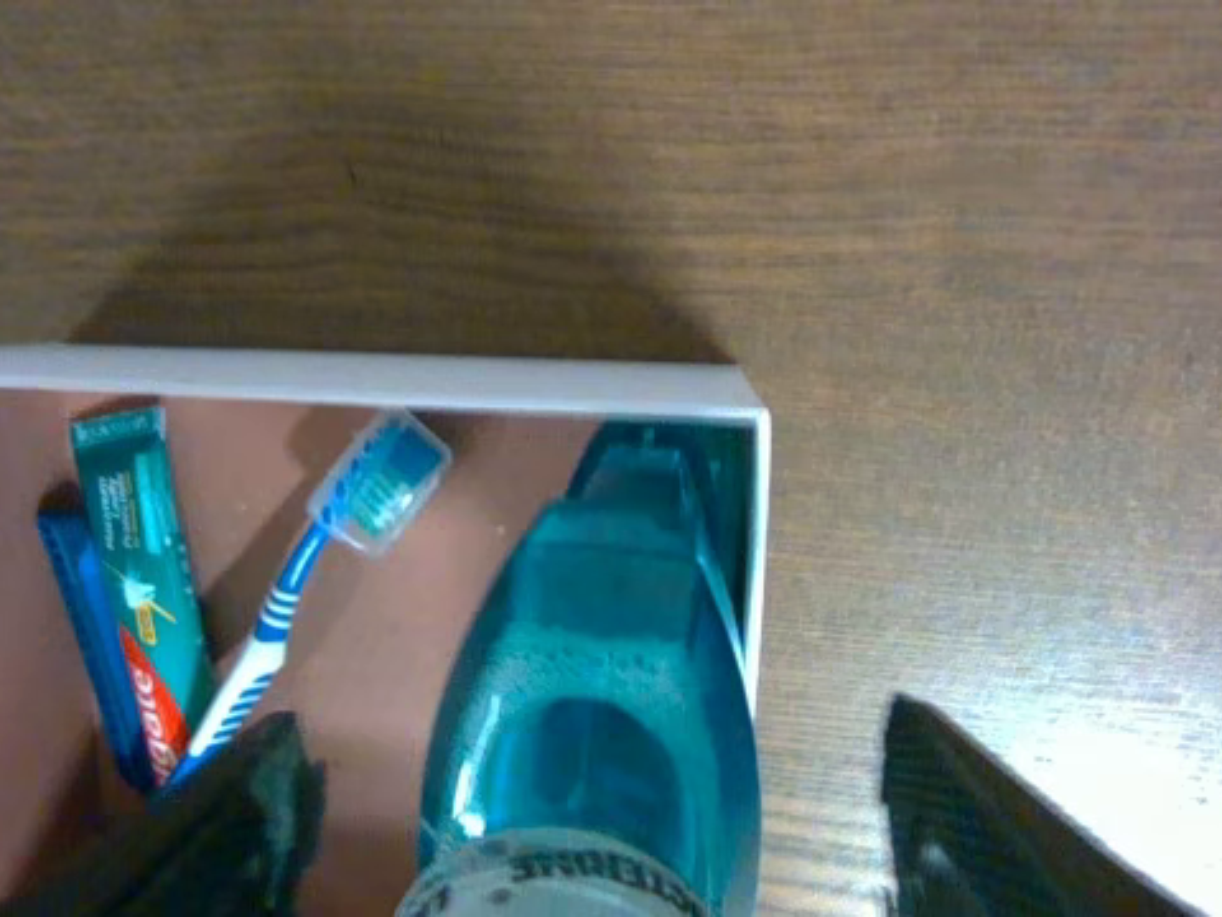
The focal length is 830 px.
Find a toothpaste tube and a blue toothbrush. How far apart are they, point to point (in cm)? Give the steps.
Toothpaste tube: at (118, 441), depth ≈ 22.7 cm
Blue toothbrush: at (367, 500), depth ≈ 21.0 cm
Gap across the image ≈ 7.5 cm
Depth gap = 22.7 − 21.0 = 1.7 cm
Total distance = √(gap across the image² + depth gap²) = √(7.5² + 1.7²) = 7.7 cm
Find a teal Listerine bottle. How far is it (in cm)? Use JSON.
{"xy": [594, 775], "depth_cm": 7.9}
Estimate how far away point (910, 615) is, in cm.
21.0
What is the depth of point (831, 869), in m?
0.225
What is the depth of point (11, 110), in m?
0.226
